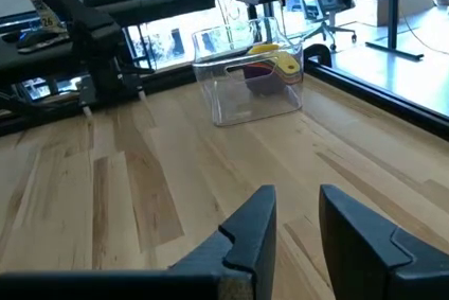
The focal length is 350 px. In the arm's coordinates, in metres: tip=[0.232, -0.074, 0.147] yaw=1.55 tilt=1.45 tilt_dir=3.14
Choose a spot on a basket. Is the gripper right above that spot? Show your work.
Basket: pixel (239, 105)
Going straight down, the gripper lands: below the image
Gap right in the image ≈ -0.076 m
Gap up in the image ≈ 0.422 m
Image right, in the arm's axes = (cos(yaw), sin(yaw)) = (cos(1.55), sin(1.55)) = (0.021, 1.000)
Image up, in the arm's axes = (-sin(yaw), cos(yaw)) = (-1.000, 0.021)
Move = gap right × image right + gap up × image up = -0.076 × (0.021, 1.000) + 0.422 × (-1.000, 0.021) = (-0.424, -0.067) m
Goal = tip + move = (0.232, -0.074) + (-0.424, -0.067) = (-0.192, -0.141) m
Distance to move = √((-0.424)² + (-0.067)²) = 0.429 m
Lined up (within 0.02 m)? 0.429 ≥ 0.02, so no
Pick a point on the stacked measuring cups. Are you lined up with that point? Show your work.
Stacked measuring cups: pixel (267, 68)
Going straight down, the gripper lands: below the image
Gap right in the image ≈ -0.025 m
Gap up in the image ≈ 0.430 m
Image right, in the arm's axes = (cos(yaw), sin(yaw)) = (cos(1.55), sin(1.55)) = (0.021, 1.000)
Image up, in the arm's axes = (-sin(yaw), cos(yaw)) = (-1.000, 0.021)
Move = gap right × image right + gap up × image up = -0.025 × (0.021, 1.000) + 0.430 × (-1.000, 0.021) = (-0.431, -0.016) m
Goal = tip + move = (0.232, -0.074) + (-0.431, -0.016) = (-0.199, -0.090) m
Distance to move = √((-0.431)² + (-0.016)²) = 0.431 m
Lined up (within 0.02 m)? 0.431 ≥ 0.02, so no
